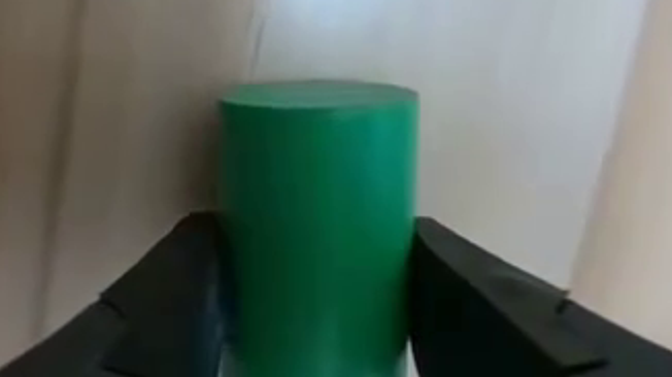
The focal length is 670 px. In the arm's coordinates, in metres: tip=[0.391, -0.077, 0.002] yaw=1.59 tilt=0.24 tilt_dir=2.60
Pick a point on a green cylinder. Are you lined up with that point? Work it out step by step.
Green cylinder: at (318, 136)
Spot straight below the gripper: (319, 245)
Gap right in the image ~ -0.005 m
Gap up in the image ~ 0.021 m
Image right, in the arm's axes = (cos(yaw), sin(yaw)) = (cos(1.59), sin(1.59)) = (-0.019, 1.000)
Image up, in the arm's axes = (-sin(yaw), cos(yaw)) = (-1.000, -0.019)
Move = gap right * image right + gap up * image up = -0.005 * (-0.019, 1.000) + 0.021 * (-1.000, -0.019) = (-0.021, -0.005) m
Target = tip + move = (0.391, -0.077) + (-0.021, -0.005) = (0.370, -0.082) m
Distance to move = sqrt((-0.021)**2 + (-0.005)**2) = 0.022 m
Lined up (within 0.02 m)? 0.022 >= 0.02, so no
